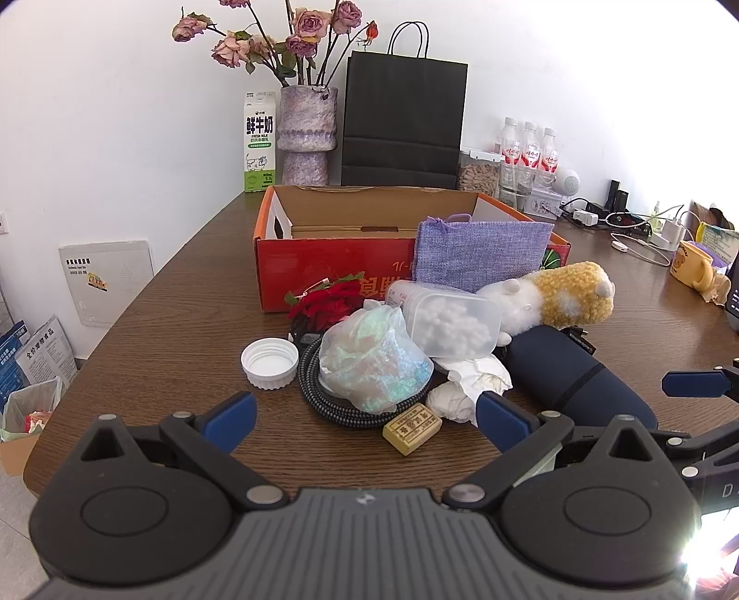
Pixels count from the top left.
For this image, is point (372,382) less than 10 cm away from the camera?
No.
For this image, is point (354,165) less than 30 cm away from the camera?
No.
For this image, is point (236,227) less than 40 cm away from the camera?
No.
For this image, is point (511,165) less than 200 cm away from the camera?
Yes.
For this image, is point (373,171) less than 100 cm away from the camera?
Yes.
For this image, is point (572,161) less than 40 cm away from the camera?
No.
